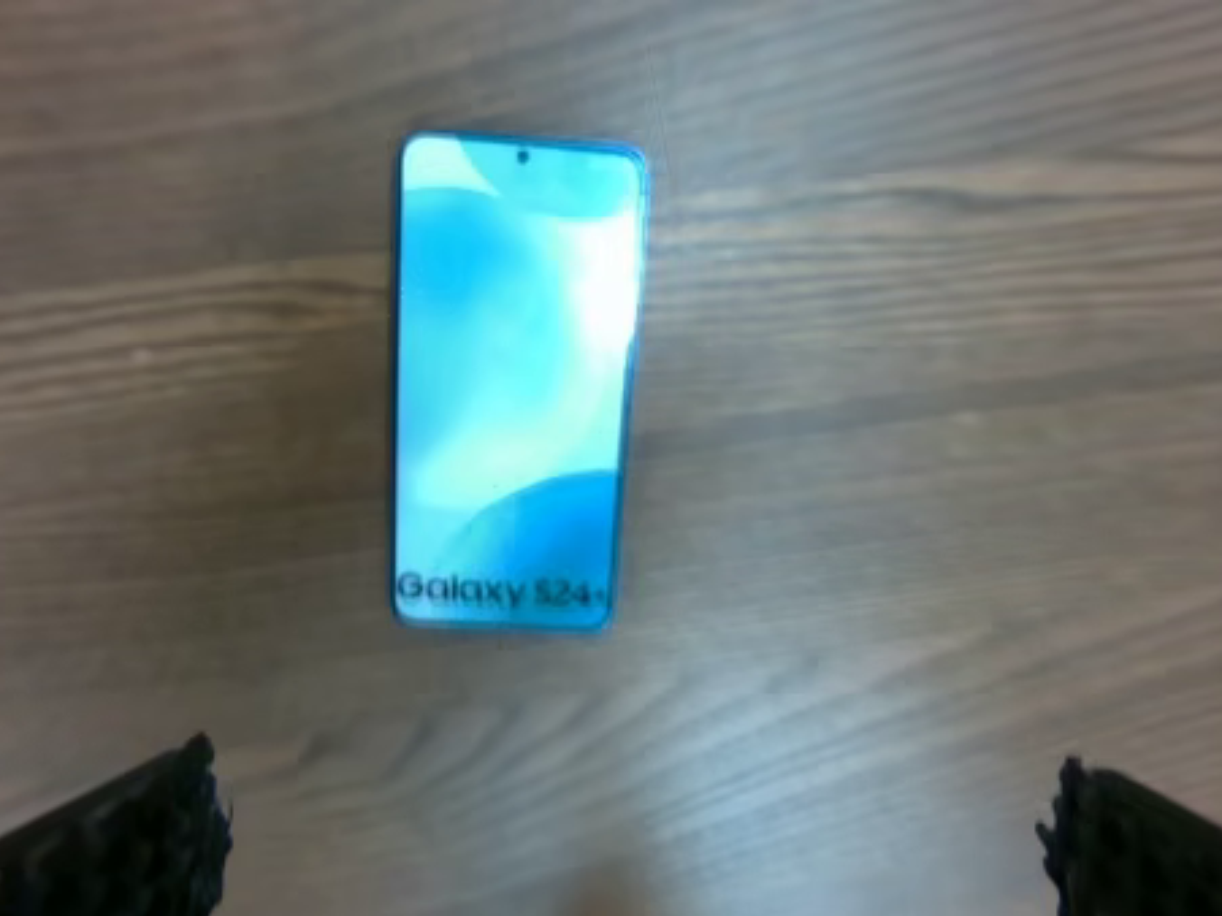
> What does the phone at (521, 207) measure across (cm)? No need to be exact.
I'd estimate 7 cm.
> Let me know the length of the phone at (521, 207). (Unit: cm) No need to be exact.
Estimated 16 cm.
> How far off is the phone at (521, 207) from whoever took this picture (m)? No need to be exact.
Depth: 0.27 m.
